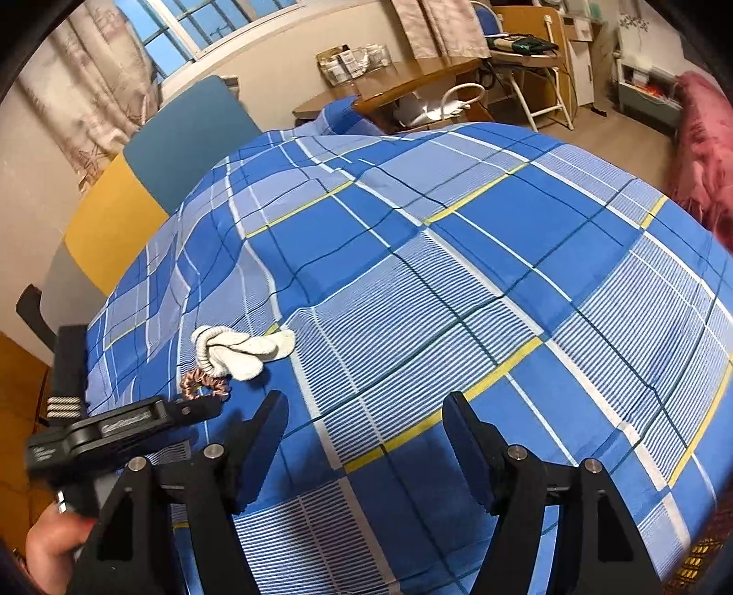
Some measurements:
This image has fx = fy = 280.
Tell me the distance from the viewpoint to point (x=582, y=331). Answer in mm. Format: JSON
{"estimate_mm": 158}

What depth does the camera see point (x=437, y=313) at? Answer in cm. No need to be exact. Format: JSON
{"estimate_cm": 21}

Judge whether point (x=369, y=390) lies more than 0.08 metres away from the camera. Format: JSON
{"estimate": true}

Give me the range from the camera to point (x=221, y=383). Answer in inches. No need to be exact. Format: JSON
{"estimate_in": 10}

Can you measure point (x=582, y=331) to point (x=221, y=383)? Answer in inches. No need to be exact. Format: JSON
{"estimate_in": 13}

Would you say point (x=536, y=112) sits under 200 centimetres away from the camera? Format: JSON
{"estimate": true}

